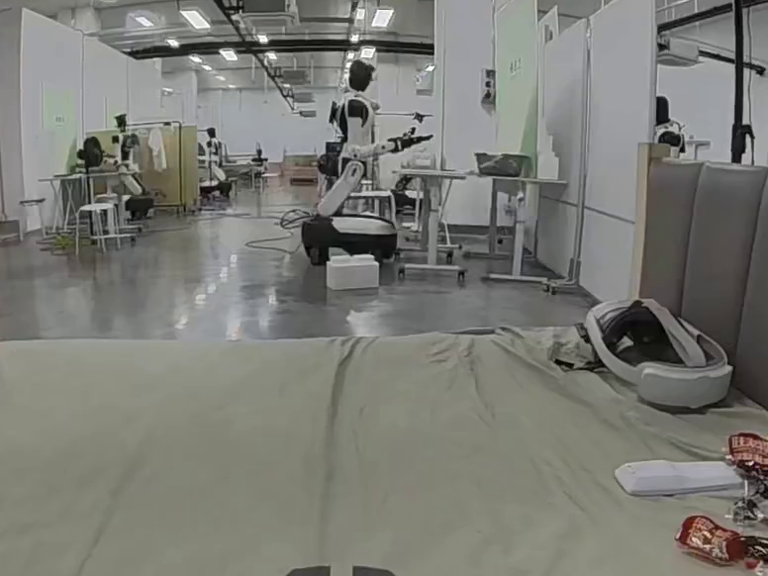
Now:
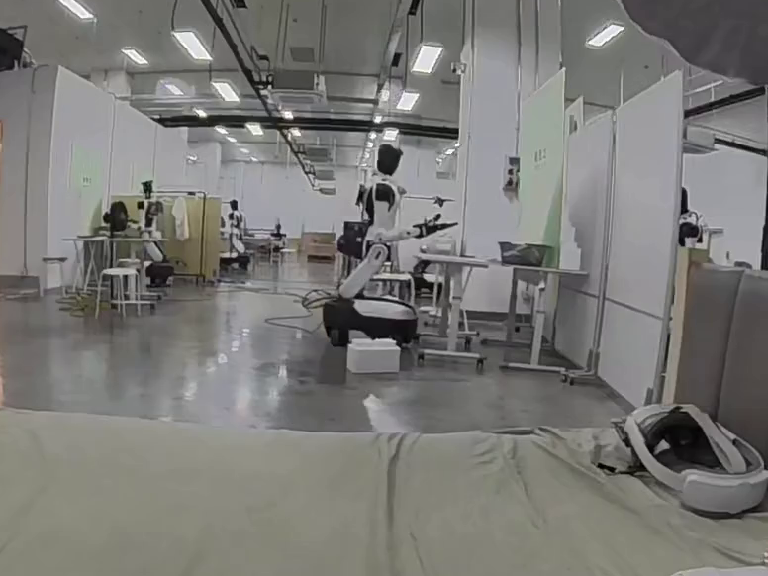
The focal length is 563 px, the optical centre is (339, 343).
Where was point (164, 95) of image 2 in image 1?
[134, 28]
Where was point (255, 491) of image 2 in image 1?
[203, 397]
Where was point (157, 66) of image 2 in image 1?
[125, 0]
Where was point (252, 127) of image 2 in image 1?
[226, 53]
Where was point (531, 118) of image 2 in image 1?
[506, 29]
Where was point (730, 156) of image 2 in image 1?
[715, 68]
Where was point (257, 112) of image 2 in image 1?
[230, 38]
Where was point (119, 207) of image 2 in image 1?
[93, 143]
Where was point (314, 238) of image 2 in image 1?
[296, 161]
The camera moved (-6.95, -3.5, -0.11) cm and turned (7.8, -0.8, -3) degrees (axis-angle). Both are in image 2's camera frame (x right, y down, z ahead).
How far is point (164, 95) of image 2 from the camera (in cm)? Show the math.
In image 1: (134, 28)
Lens distortion: too large to triangulate
Depth by eye ~ 699.4 cm
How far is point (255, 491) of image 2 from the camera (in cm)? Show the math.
In image 1: (203, 397)
Lens distortion: small
Corrected for the turn = (203, 397) rotated by (-7.8, 0.8, 3) degrees = (204, 468)
Disparity in x = 204 - 255 = -51 px
Pixels from centre = 204 - 339 = -135 px
Depth = (focal length * move right - pixels from centre * move ahead) / disparity = (563 * (-6.95) - (-135) * (-0.11)) / (-51) = (-3912.85 - 14.85) / (-51) = -3927.7 / (-51) = 77.0 cm
